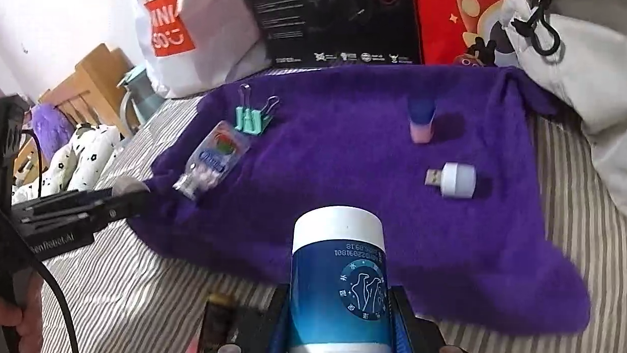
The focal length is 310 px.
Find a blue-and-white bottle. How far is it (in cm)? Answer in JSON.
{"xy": [340, 300], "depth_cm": 9.2}
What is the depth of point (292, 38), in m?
0.347
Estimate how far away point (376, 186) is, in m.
0.235
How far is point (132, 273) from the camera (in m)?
0.255
